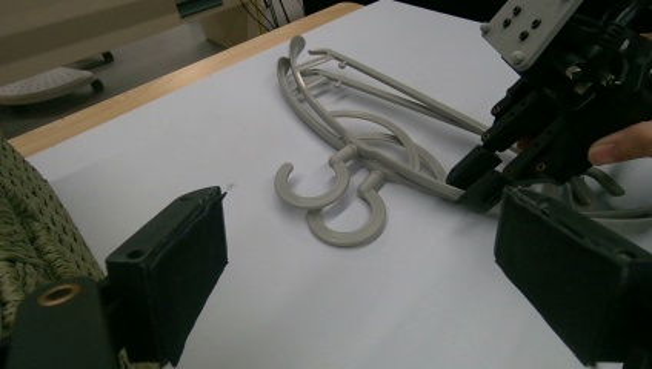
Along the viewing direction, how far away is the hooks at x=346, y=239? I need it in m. Estimated at 0.257 m.
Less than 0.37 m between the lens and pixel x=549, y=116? Yes
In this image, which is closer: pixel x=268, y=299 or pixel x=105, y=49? It looks like pixel x=268, y=299 is nearer.
